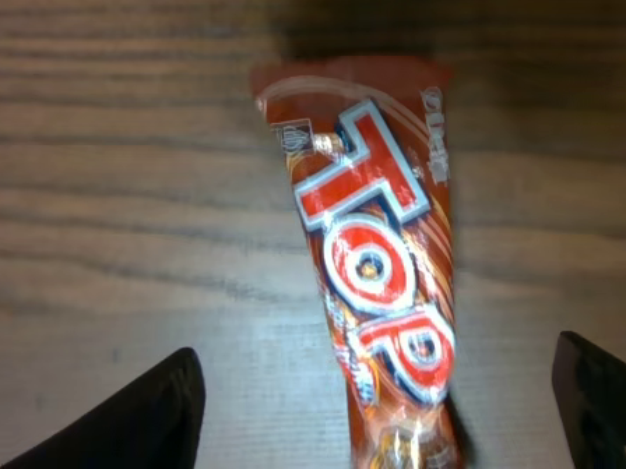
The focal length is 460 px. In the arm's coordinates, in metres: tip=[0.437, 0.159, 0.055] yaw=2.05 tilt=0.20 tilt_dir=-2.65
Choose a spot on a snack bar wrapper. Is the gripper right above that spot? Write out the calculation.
Snack bar wrapper: at (352, 108)
Where the gripper would land: (366, 308)
Error right in the picture ≈ -0.004 m
Error up in the picture ≈ 0.056 m
Picture right, in the arm's axes = (cos(yaw), sin(yaw)) = (cos(2.05), sin(2.05)) = (-0.461, 0.887)
Picture up, in the arm's axes = (-sin(yaw), cos(yaw)) = (-0.887, -0.461)
Move = error right × picture right + error up × picture up = -0.004 × (-0.461, 0.887) + 0.056 × (-0.887, -0.461) = (-0.048, -0.029) m
New position = tip + move = (0.437, 0.159) + (-0.048, -0.029) = (0.389, 0.130) m
Distance to move = √((-0.048)² + (-0.029)²) = 0.056 m
Lined up (within 0.02 m)? 0.056 ≥ 0.02, so no
